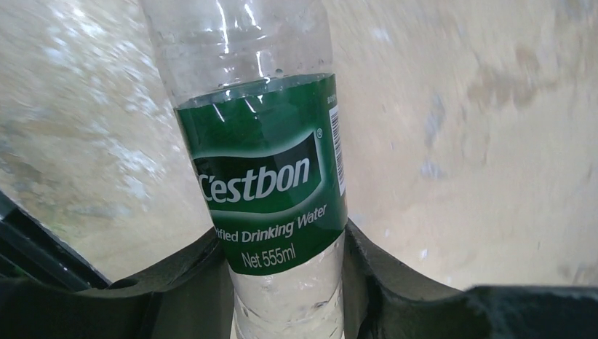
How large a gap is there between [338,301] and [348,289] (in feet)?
0.07

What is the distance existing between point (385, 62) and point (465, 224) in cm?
16.7

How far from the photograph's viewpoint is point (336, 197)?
10.9 cm

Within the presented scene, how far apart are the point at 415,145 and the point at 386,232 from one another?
79 mm

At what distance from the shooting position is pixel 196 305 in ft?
0.25

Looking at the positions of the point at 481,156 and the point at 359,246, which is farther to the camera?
the point at 481,156

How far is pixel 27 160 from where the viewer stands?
179 mm

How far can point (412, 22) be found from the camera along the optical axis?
7.15 inches

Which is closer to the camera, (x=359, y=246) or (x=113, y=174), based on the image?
(x=359, y=246)

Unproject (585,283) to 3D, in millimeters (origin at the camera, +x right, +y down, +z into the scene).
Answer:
(335, 133, 354)

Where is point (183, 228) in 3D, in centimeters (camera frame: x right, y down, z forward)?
(-8.0, 4.1, 21.9)

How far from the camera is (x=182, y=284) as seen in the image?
2.78 inches

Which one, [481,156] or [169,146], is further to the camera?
[481,156]

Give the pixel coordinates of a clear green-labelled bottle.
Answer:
(267, 175)

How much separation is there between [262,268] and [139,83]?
0.422 ft

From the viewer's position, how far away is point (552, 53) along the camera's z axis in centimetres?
20.7

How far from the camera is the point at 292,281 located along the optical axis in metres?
0.11

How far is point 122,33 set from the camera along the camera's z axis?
159mm
